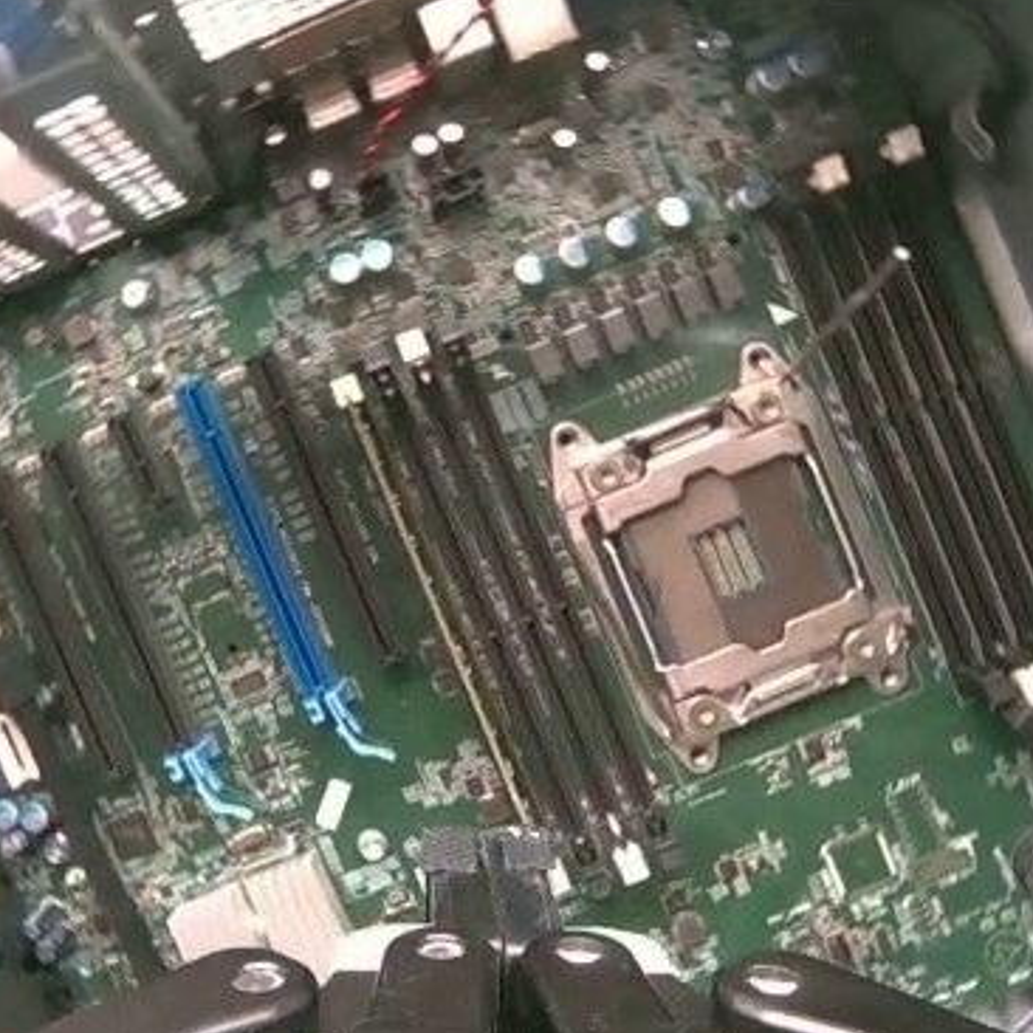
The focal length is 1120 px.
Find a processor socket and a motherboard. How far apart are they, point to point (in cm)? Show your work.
Processor socket: at (721, 534), depth ≈ 30.7 cm
Motherboard: at (557, 467), depth ≈ 30.8 cm
Difference in the image plane ≈ 4.9 cm
Depth difference = 30.8 - 30.7 = 0.1 cm
Total distance = √(difference in the image plane² + depth difference²) = √(4.9² + 0.1²) = 4.9 cm
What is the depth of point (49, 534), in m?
0.31
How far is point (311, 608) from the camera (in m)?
0.31
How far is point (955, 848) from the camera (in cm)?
31.1
